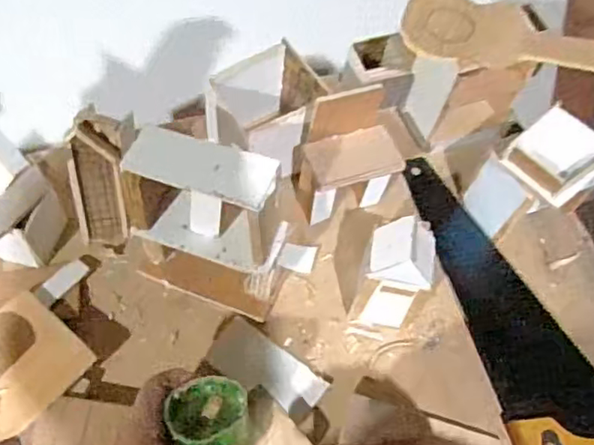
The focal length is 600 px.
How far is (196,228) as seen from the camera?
18.66 inches

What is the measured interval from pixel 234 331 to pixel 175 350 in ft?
0.176

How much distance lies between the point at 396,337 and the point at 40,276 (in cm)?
32.0

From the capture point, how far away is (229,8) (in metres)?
1.092

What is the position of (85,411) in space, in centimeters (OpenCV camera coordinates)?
(-16.9, 15.2, 44.6)

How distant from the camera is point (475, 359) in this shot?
51.4 centimetres

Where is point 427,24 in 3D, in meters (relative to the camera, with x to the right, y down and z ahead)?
(0.105, -0.160, 0.568)

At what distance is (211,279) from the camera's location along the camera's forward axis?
0.522 meters

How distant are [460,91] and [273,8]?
587 millimetres

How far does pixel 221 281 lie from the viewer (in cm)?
52.2

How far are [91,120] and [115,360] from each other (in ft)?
0.660

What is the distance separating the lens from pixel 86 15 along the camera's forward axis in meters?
0.992

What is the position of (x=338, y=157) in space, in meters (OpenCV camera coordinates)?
(0.031, -0.049, 0.540)

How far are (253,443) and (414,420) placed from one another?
0.415 feet

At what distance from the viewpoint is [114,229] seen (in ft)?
1.783

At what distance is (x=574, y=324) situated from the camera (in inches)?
21.02

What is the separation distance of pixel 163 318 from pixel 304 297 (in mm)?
127

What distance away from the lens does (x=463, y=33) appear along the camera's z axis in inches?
22.37
